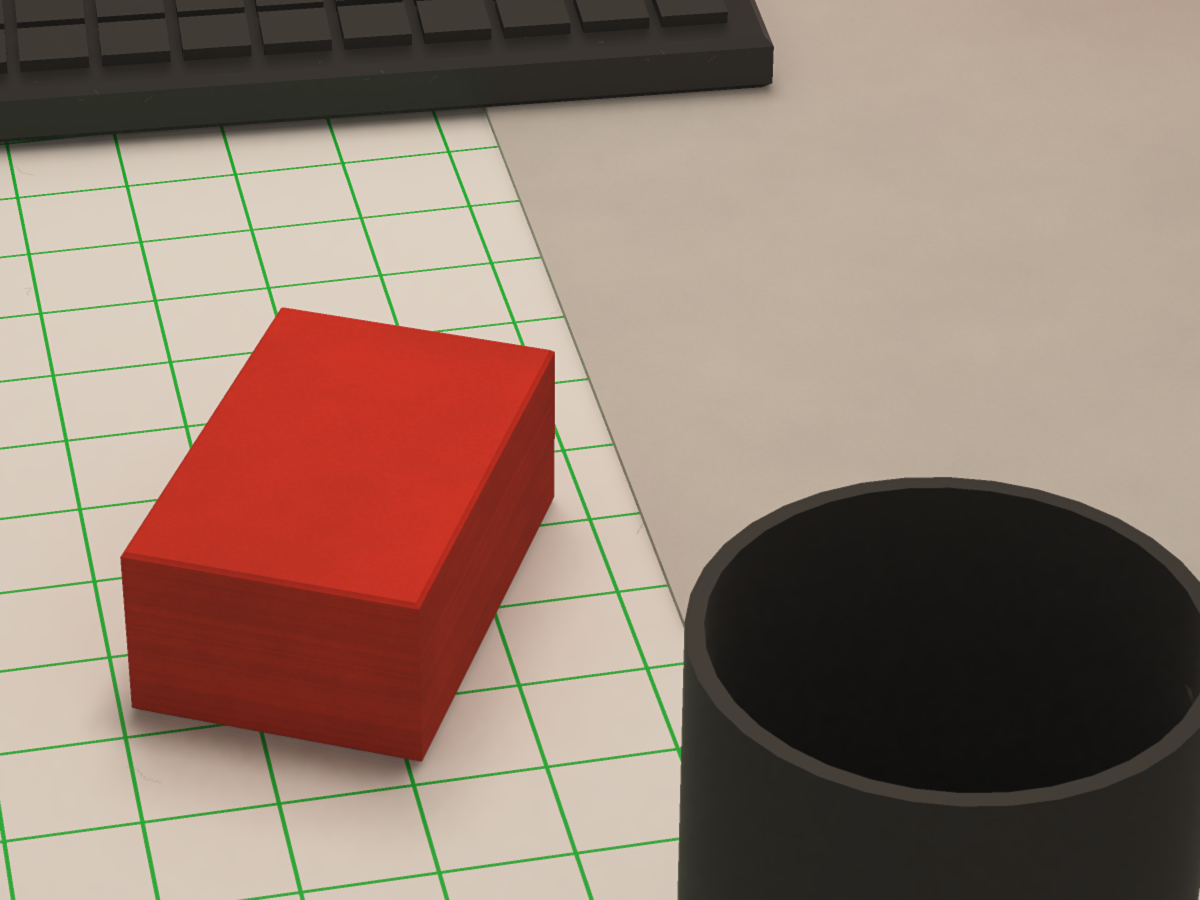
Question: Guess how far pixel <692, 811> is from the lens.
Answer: approx. 60.2 centimetres

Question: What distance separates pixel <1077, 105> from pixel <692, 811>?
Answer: approx. 36.6 centimetres

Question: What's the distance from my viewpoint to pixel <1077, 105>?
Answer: approx. 92.6 centimetres

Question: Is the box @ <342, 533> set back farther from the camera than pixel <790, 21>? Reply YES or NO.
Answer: NO

